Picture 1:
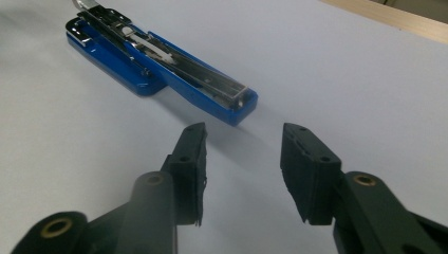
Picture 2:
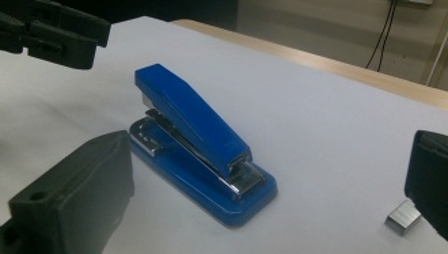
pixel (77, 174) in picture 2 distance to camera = 2.6 in.
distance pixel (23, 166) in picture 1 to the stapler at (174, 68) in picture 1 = 4.6 in.
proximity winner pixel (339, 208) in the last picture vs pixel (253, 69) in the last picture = Pixel (339, 208) in the last picture.
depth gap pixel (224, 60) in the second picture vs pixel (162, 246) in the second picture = 9.3 in.
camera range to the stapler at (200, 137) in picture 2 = 7.8 in.
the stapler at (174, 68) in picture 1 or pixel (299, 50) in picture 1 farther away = Pixel (299, 50) in picture 1.
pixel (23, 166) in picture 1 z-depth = 5.8 in.
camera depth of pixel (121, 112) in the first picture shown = 6.9 in.
